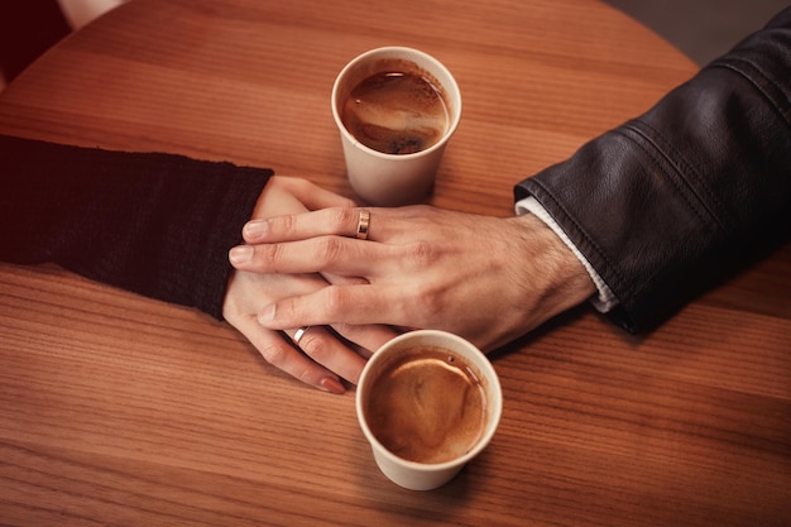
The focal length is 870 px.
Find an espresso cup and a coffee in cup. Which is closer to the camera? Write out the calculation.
Espresso cup: pixel (394, 123), depth ≈ 53.9 cm
Coffee in cup: pixel (427, 407), depth ≈ 46.0 cm
Compare the depths: 46.0 < 53.9
Answer: coffee in cup
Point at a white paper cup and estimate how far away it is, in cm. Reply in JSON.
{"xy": [384, 166], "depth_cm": 50.7}
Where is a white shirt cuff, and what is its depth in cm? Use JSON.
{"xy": [545, 216], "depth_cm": 53.0}
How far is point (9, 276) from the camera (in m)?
0.52
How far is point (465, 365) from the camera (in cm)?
46.2
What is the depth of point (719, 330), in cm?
52.1
